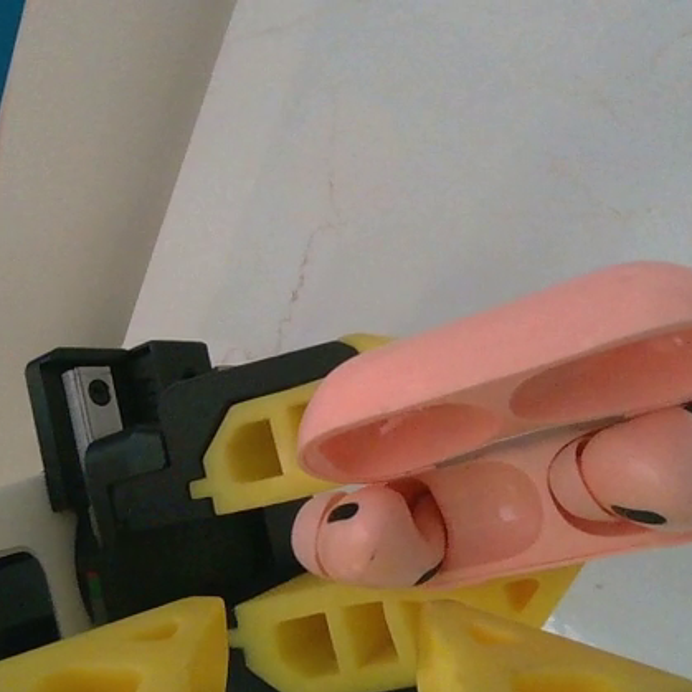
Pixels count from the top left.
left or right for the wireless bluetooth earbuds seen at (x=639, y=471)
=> right
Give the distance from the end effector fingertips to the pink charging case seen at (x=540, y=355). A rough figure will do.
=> 2 inches
